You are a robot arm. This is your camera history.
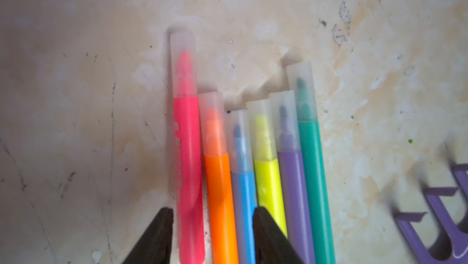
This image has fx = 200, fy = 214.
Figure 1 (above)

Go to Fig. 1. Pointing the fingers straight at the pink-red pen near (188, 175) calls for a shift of 13 mm left and 1 mm up.
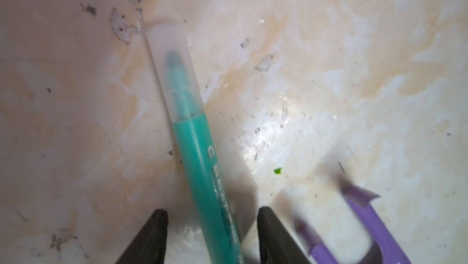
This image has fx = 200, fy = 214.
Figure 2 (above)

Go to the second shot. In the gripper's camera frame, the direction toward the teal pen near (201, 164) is up.
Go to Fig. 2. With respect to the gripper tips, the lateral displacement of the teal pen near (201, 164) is 4 mm left.
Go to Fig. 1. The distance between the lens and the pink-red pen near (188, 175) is 116 mm.
